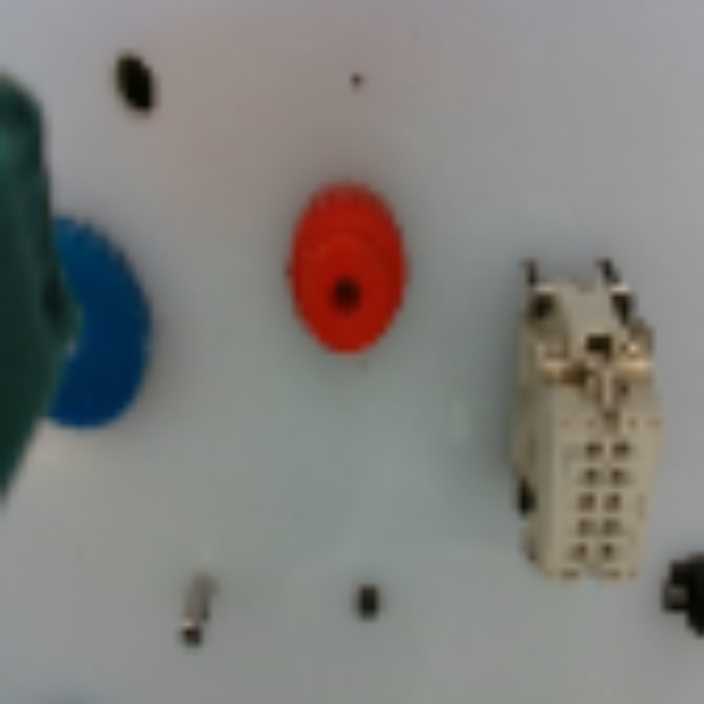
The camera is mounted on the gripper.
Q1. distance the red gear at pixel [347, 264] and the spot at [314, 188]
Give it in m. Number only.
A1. 0.048

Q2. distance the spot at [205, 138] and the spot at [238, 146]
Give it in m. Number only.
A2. 0.017

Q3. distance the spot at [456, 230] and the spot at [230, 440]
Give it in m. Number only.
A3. 0.163

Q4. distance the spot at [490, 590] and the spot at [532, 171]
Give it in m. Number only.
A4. 0.247

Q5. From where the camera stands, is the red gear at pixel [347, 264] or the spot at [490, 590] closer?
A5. red gear at pixel [347, 264]

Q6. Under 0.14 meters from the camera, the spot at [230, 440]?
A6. nope

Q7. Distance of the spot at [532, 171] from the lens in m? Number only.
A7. 0.295

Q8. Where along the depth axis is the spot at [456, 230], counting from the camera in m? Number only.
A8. 0.304

